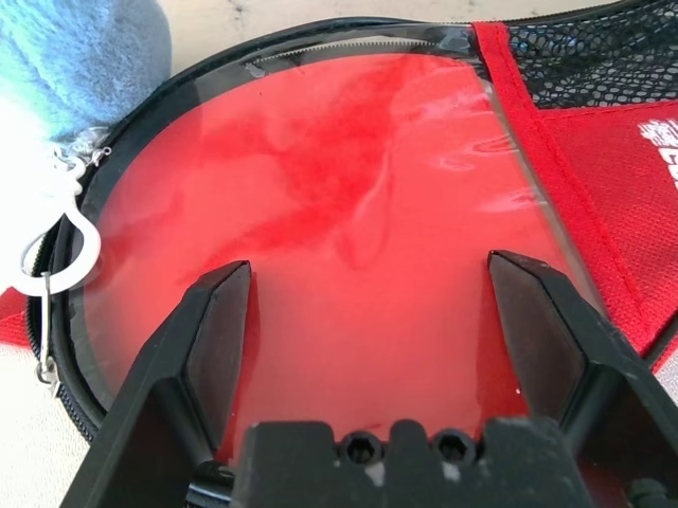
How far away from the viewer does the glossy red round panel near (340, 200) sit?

14.2 centimeters

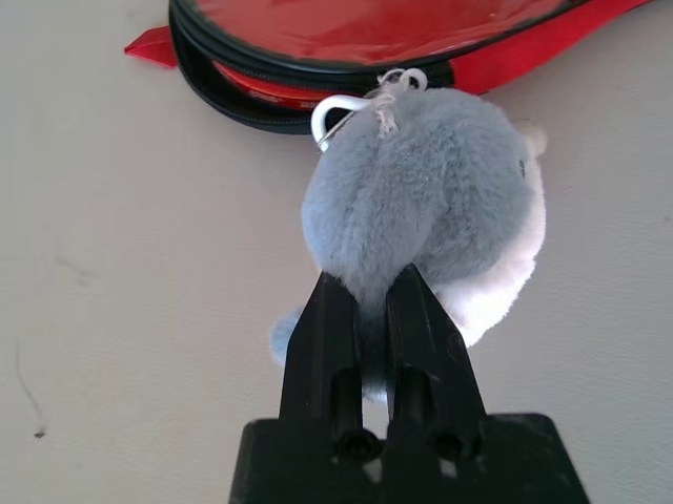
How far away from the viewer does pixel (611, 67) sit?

18.2 centimeters

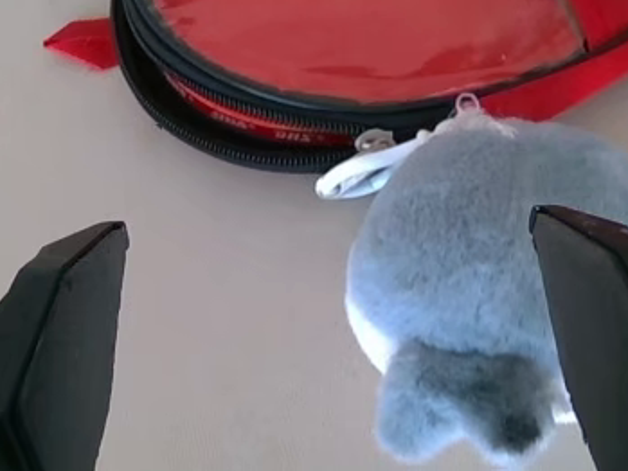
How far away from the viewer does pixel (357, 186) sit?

23.6 centimeters

